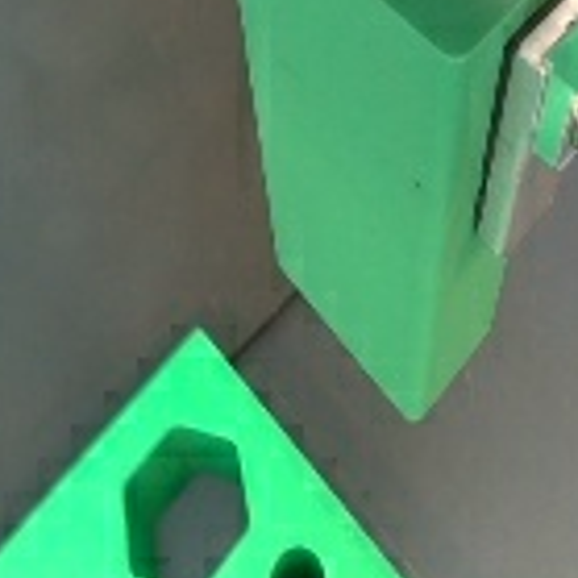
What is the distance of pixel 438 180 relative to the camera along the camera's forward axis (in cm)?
13.1

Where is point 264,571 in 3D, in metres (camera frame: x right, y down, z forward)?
(-0.009, 0.083, 0.263)

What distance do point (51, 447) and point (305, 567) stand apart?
0.123 meters

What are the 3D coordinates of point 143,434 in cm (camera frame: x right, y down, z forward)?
(-6.1, 4.6, 28.8)

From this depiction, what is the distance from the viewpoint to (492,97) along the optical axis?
0.118 metres

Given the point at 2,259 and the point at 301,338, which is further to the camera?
the point at 301,338

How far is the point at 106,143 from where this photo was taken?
30.5 cm

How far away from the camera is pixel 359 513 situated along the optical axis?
0.318m

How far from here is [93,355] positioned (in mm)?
315

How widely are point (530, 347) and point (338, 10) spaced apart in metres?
0.256

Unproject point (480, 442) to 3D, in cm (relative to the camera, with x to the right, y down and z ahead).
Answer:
(9.7, 5.8, 32.5)

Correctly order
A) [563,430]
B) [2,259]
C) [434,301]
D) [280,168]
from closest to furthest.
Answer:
[434,301]
[280,168]
[2,259]
[563,430]

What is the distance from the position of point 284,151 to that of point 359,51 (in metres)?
0.052

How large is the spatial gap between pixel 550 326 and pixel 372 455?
0.113m

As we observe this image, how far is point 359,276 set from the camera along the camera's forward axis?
0.178 meters

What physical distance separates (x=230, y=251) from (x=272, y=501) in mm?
105

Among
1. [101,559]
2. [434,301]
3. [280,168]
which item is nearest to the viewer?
[434,301]

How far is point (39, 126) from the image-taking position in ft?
0.957

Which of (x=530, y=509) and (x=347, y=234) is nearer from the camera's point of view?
(x=347, y=234)

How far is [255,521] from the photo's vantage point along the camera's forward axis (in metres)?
0.270

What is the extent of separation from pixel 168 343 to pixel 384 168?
0.678 ft

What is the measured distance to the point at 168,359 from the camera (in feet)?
0.987

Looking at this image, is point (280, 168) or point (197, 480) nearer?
point (280, 168)
